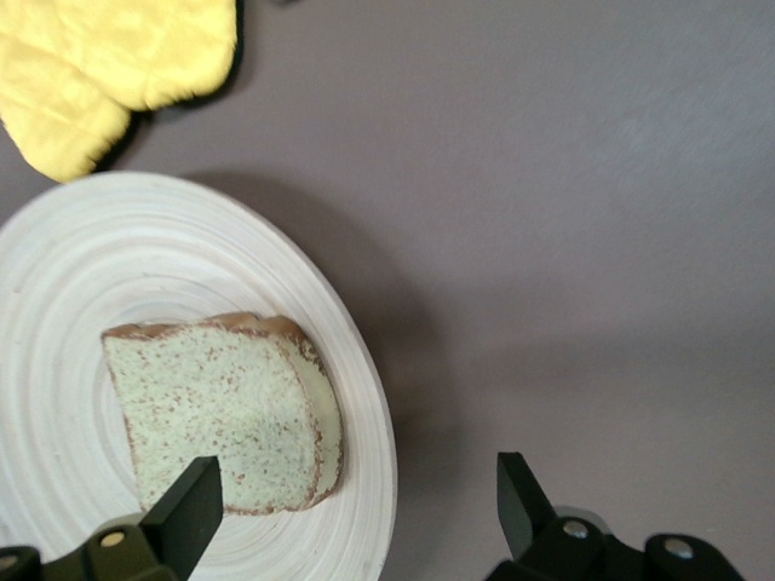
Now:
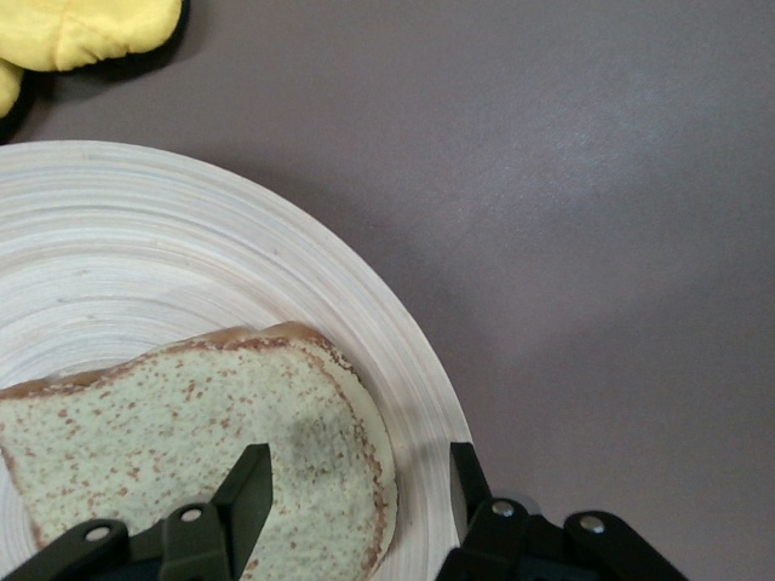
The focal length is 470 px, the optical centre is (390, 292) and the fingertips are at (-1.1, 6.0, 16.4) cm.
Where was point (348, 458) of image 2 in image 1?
[300, 424]
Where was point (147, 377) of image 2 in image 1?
[186, 339]
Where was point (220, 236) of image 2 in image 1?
[237, 248]
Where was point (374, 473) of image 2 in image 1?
[316, 439]
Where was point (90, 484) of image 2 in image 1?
[154, 400]
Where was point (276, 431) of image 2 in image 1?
[259, 394]
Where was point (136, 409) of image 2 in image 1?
[179, 359]
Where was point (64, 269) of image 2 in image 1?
[146, 254]
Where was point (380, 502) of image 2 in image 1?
[319, 459]
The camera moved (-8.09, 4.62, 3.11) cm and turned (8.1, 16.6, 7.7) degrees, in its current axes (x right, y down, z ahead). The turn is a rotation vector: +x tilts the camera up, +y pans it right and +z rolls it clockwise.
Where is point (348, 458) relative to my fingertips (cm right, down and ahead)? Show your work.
In image 1: (300, 424)
Lens distortion: small
Without the rotation = (300, 424) rotated by (-8.1, -16.6, -7.7) degrees = (164, 541)
Disparity in x = 164 - 348 = -184 px
Pixels from centre = 164 - 390 = -226 px
Depth = (focal length · move right - pixels from centre · move ahead) / disparity = (470 · (-8.09) - (-226) · 3.11) / (-184) = (-3802.3 - (-702.86)) / (-184) = -3099.44 / (-184) = 16.8 cm
Right of the camera = (x - centre x) · depth / focal length = (348 - 390) · 16.8 / 470 = -1.5 cm
Down from the camera = (y - centre y) · depth / focal length = (458 - 292) · 16.8 / 470 = 5.9 cm
From the fingertips = (right, down, depth) - fingertips = (-1.5, 5.9, 16.8) - (-1.1, 6.0, 16.4) = (-0.4, -0.1, 0.4) cm
Would closing now pinch that exact spot? yes
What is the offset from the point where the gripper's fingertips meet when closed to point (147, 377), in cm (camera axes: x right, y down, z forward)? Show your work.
In image 1: (186, 339)
Lens distortion: small
Without the rotation = (186, 339) rotated by (-8.1, -16.6, -7.7) degrees = (0, 469)
Disparity in x = 0 - 147 = -147 px
Pixels from centre = 0 - 390 = -390 px
Depth = (focal length · move right - pixels from centre · move ahead) / disparity = (470 · (-8.09) - (-390) · 3.11) / (-147) = (-3802.3 - (-1212.9)) / (-147) = -2589.4 / (-147) = 17.6 cm
Right of the camera = (x - centre x) · depth / focal length = (147 - 390) · 17.6 / 470 = -9.1 cm
Down from the camera = (y - centre y) · depth / focal length = (377 - 292) · 17.6 / 470 = 3.2 cm
From the fingertips = (right, down, depth) - fingertips = (-9.1, 3.2, 17.6) - (-1.1, 6.0, 16.4) = (-8.0, -2.8, 1.2) cm
Would closing now pinch that exact spot? no
